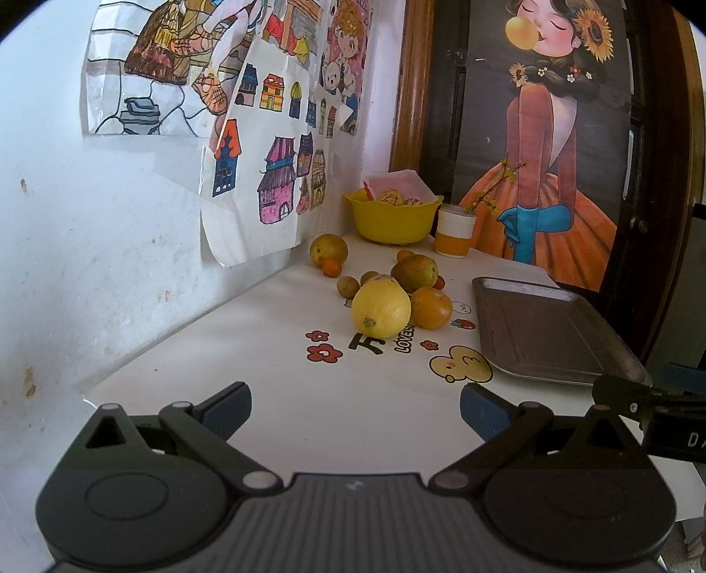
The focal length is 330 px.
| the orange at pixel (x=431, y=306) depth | 33 centimeters |
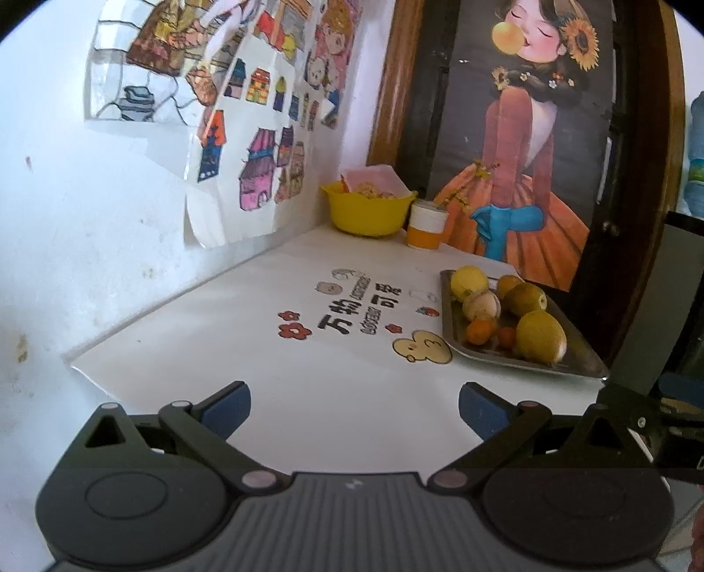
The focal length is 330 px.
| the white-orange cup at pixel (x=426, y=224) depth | 67 centimeters |
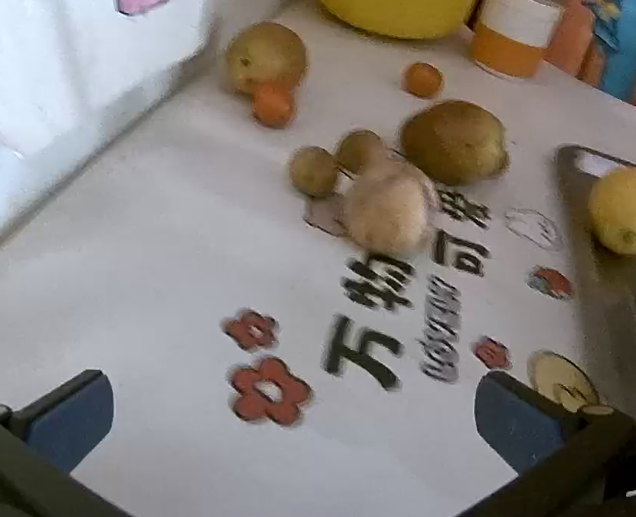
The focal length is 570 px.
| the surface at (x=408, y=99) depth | 44 centimeters |
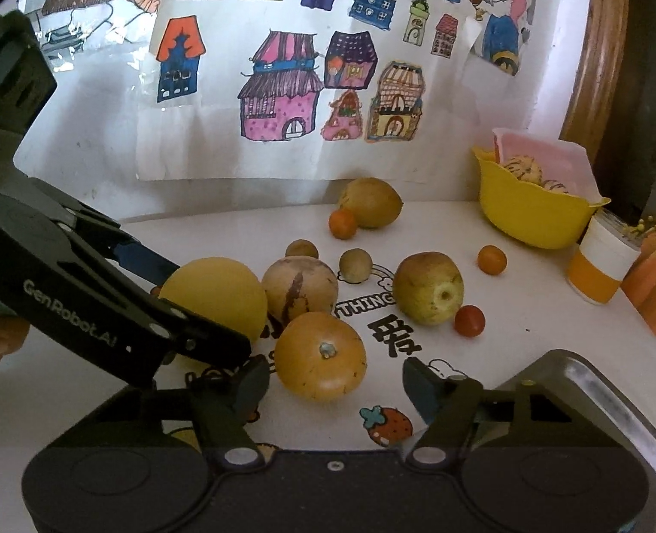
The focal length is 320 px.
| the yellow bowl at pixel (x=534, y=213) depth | 33 centimeters |
